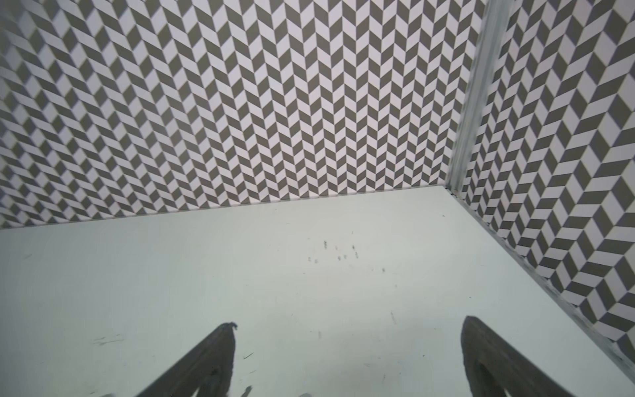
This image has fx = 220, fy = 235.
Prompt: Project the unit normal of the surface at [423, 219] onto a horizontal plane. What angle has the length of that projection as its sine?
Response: Around 0°

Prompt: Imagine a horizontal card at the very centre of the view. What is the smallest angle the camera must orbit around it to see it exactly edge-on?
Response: Around 31°

